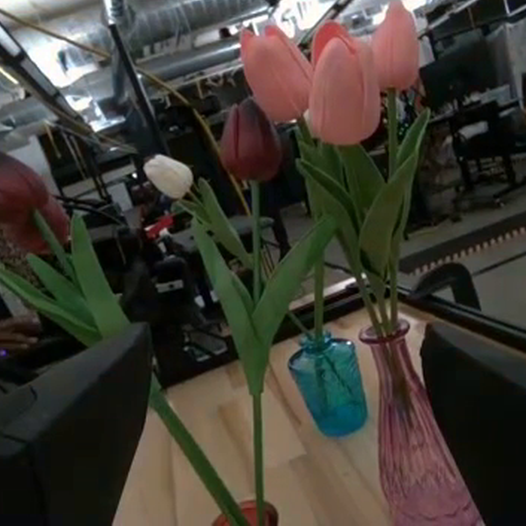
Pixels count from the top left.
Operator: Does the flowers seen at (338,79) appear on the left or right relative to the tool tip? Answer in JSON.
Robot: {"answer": "right"}
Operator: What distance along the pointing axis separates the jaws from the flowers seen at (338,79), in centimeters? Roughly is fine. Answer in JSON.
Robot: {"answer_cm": 16}
